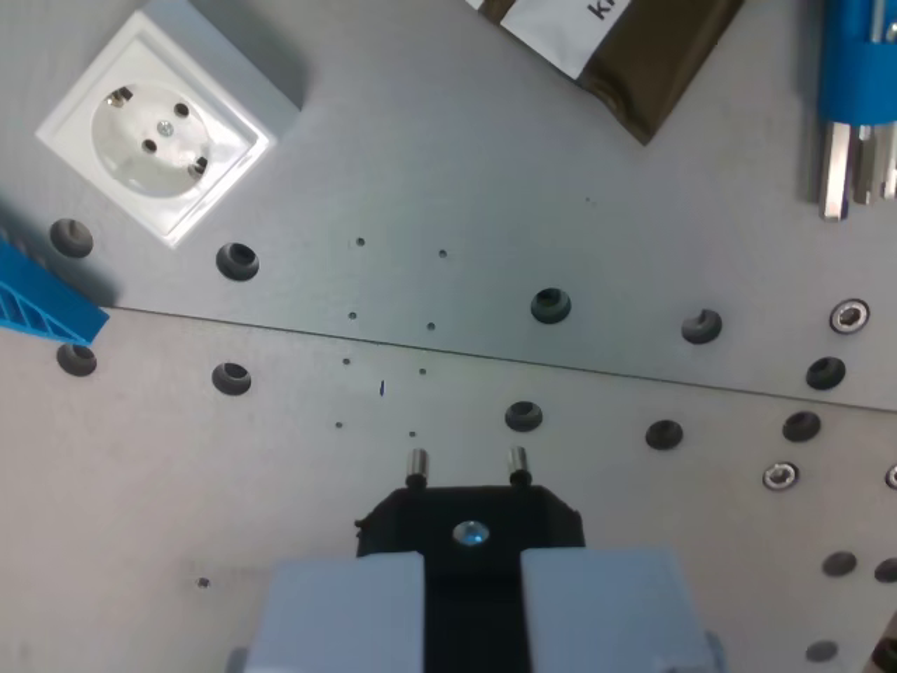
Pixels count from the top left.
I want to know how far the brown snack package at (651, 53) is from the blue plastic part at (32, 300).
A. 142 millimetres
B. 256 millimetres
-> B.
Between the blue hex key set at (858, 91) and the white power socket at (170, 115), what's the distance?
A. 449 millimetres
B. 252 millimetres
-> B.
